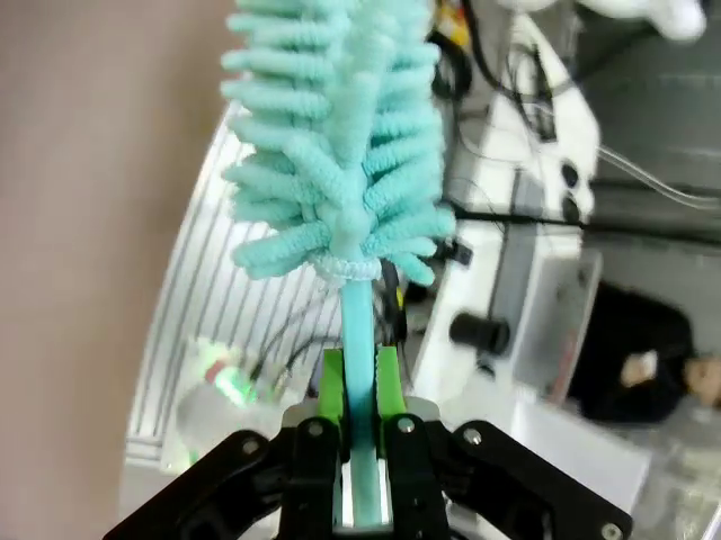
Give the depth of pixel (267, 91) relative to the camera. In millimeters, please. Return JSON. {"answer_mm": 100}
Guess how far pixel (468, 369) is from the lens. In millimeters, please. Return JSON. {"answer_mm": 863}
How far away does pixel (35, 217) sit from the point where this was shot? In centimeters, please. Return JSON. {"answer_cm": 32}
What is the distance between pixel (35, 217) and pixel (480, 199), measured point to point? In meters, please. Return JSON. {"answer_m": 0.77}
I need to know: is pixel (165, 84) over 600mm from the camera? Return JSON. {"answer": false}
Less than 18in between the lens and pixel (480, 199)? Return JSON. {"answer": false}
